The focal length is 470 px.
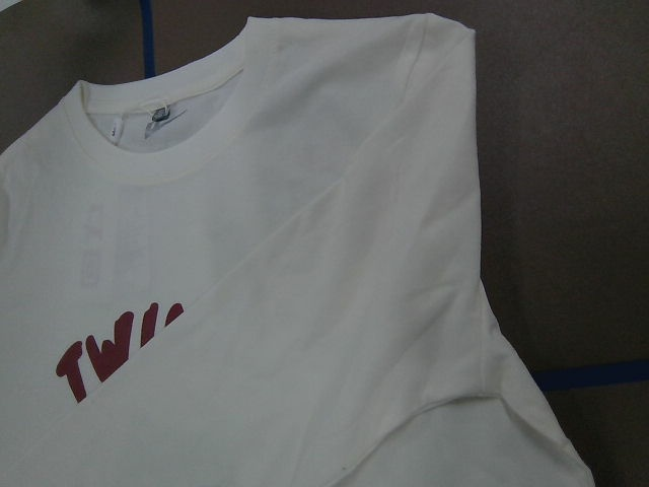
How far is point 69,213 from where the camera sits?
38.5 centimetres

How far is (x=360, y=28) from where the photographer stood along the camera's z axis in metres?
0.31

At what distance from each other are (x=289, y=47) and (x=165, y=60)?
11.0 centimetres

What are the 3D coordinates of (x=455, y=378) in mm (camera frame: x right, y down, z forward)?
(70, 74, 253)

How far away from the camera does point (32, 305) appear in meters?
0.38

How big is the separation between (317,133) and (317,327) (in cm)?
12.8

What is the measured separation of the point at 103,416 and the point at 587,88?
378mm

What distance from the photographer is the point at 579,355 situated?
0.24m

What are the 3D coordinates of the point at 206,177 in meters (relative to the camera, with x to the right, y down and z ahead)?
(-0.087, -0.047, 0.341)

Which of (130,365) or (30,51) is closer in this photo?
(130,365)

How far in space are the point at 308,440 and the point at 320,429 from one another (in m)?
0.01

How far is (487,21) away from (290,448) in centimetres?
28.5

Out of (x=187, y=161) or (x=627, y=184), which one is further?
(x=187, y=161)

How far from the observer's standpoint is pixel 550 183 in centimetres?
25.8

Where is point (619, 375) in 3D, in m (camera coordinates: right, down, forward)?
(0.145, 0.066, 0.232)

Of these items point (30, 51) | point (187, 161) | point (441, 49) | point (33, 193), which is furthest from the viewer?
point (30, 51)

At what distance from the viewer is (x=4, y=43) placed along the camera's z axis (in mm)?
453

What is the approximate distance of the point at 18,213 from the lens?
0.41m

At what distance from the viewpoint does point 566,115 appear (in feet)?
0.85

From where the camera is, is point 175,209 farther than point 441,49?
Yes

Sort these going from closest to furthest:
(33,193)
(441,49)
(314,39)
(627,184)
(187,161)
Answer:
(627,184) → (441,49) → (314,39) → (187,161) → (33,193)

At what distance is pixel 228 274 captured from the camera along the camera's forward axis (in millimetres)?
321

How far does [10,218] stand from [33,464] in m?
0.20
